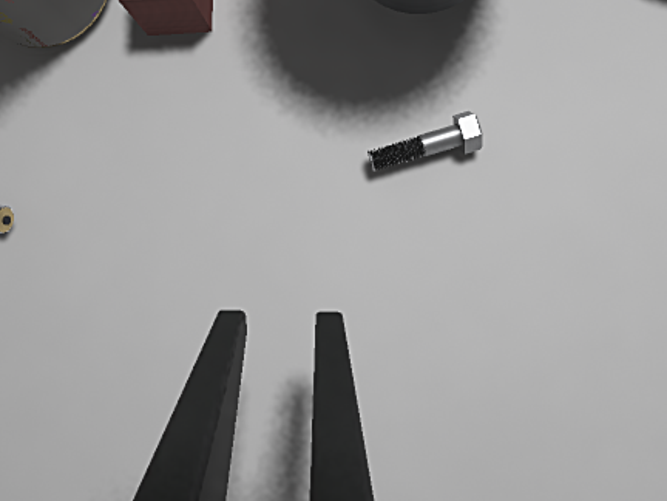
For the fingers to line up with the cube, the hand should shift 44 millimetres to the left.
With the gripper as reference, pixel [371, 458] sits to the right.
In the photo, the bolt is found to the right of the gripper.
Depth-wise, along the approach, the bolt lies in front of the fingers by 74 millimetres.
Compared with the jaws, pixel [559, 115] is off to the right.
